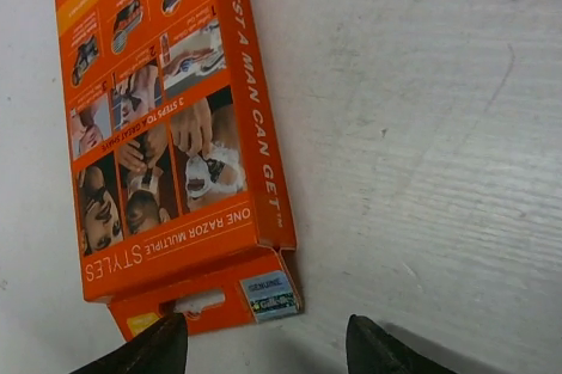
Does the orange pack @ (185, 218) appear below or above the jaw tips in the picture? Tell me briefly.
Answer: The orange pack @ (185, 218) appears above the jaw tips in the picture.
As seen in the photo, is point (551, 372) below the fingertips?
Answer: Yes.
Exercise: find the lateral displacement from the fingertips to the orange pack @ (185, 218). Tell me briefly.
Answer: The left/right gap between the gripper fingers and the orange pack @ (185, 218) measures 27 millimeters left.
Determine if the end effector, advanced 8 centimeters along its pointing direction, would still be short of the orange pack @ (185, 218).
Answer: no
